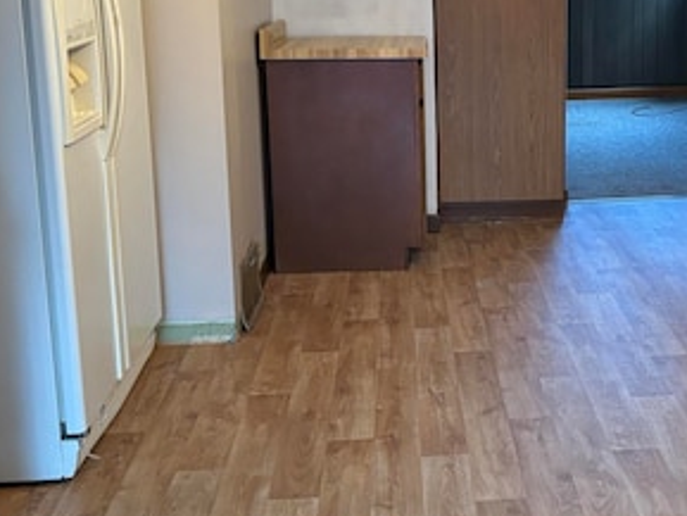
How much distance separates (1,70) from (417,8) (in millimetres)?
2416

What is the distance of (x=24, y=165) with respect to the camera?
2.62 m

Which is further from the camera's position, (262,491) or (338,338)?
(338,338)

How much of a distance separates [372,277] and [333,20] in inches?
44.7

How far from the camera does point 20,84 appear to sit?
2.56 m

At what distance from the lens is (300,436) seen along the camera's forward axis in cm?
300

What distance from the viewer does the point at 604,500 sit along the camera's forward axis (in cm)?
255

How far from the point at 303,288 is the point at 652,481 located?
188cm

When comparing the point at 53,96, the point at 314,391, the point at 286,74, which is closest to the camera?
the point at 53,96

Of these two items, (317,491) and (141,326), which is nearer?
(317,491)

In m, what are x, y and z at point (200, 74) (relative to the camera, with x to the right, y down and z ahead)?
(-0.44, -0.57, 3.55)

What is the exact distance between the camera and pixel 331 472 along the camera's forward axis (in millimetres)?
2790

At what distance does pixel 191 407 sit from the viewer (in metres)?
3.22

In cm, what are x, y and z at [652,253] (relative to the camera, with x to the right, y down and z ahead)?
(124, -1, 438)

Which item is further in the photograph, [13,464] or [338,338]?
[338,338]

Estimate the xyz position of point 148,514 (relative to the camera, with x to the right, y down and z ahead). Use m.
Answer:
(-0.43, 0.57, 2.66)

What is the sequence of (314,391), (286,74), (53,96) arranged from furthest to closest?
(286,74), (314,391), (53,96)

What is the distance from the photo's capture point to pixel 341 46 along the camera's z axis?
4123 mm

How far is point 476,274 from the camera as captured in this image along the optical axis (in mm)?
4239

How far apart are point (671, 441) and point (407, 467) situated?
2.22ft

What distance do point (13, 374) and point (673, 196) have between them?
11.5ft

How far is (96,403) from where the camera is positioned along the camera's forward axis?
2926 millimetres

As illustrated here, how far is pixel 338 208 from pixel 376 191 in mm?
163
